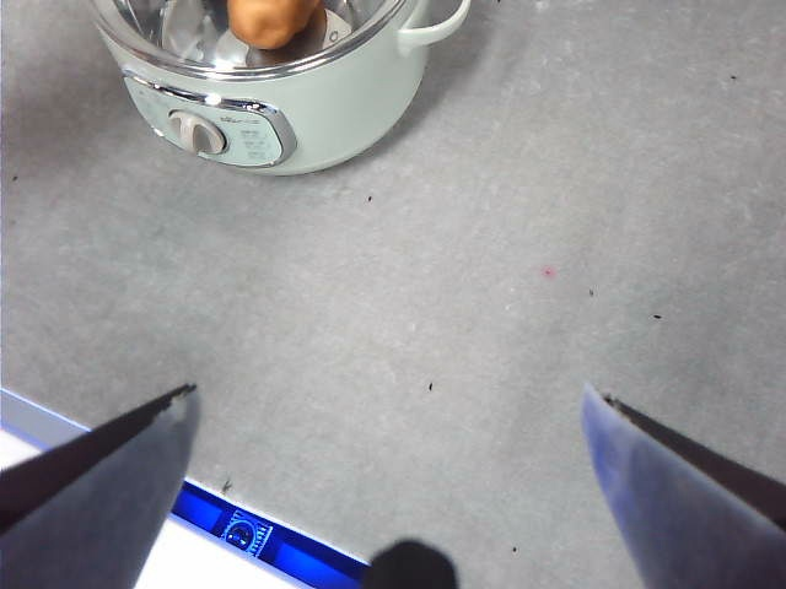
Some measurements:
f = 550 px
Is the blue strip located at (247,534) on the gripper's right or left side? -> Left
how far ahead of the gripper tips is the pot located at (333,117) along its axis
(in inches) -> 11.7 inches
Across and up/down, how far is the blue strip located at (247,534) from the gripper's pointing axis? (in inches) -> Left: 4.3 inches and down: 8.9 inches
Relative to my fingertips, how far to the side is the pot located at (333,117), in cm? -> Left: 4.9 centimetres
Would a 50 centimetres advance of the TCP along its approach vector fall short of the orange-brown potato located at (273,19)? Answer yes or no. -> No
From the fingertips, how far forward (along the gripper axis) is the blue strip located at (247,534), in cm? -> 18.7 centimetres
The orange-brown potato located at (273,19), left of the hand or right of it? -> Left
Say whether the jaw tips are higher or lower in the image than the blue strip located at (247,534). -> Higher
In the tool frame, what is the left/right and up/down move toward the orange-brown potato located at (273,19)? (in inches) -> Left: 3.6 inches and up: 4.4 inches
